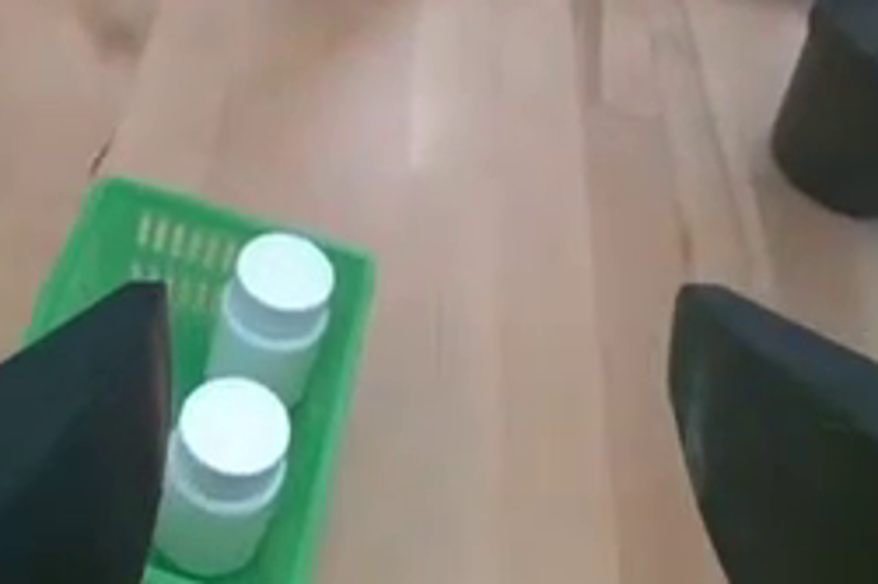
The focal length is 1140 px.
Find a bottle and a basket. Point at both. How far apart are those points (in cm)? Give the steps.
Bottle: pixel (267, 326), depth ≈ 41.0 cm
Basket: pixel (152, 236), depth ≈ 45.9 cm
Gap across the image ≈ 5.7 cm
Depth gap = 45.9 - 41.0 = 4.9 cm
Total distance = √(gap across the image² + depth gap²) = √(5.7² + 4.9²) = 7.5 cm
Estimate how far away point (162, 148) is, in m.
0.545
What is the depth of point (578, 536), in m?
0.446
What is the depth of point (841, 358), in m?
0.087
